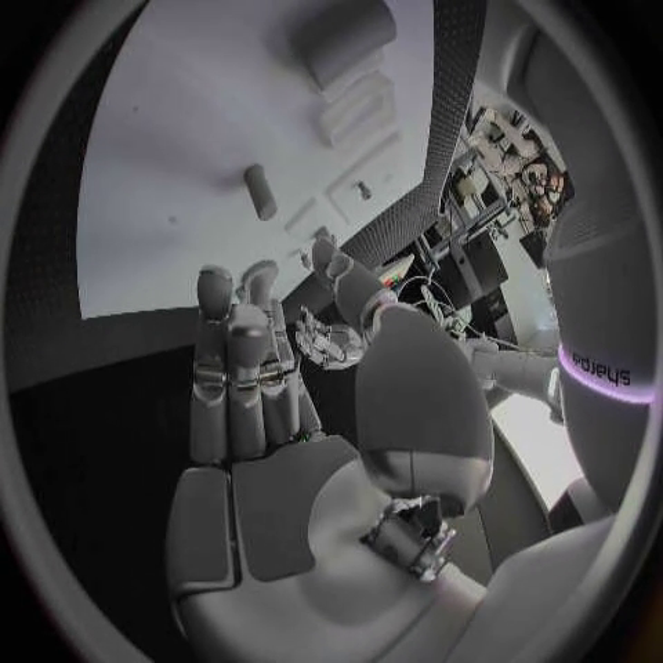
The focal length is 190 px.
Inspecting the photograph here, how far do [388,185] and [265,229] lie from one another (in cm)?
20.4

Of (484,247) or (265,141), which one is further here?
(484,247)

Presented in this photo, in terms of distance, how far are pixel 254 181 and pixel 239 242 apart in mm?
91

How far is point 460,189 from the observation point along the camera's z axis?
93.0 centimetres

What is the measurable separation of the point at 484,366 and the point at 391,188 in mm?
433

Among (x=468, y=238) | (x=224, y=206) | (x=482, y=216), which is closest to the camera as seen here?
(x=224, y=206)

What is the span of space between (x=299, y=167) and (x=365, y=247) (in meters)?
0.331

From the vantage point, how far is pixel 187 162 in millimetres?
83

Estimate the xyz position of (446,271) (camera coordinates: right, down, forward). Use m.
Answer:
(0.835, -0.324, 1.099)

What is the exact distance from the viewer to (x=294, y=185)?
6.84 inches

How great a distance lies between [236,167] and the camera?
113 millimetres

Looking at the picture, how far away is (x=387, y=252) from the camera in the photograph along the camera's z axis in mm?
601

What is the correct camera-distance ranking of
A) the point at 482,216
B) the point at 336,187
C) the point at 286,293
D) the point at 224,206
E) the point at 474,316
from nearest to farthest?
1. the point at 224,206
2. the point at 336,187
3. the point at 286,293
4. the point at 482,216
5. the point at 474,316

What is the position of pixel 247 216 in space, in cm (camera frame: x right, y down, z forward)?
(-8.1, -9.4, 16.6)

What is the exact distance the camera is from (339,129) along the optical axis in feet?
0.441

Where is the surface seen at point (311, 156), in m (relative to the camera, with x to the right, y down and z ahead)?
(-0.015, -0.136, 0.151)

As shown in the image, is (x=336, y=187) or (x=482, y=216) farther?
(x=482, y=216)

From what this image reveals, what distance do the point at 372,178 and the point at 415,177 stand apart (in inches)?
4.57

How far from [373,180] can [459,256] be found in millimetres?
1128

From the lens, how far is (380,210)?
32.1cm

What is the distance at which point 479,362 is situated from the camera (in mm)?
395

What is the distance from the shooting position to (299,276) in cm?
38.7

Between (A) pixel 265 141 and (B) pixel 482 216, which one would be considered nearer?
(A) pixel 265 141
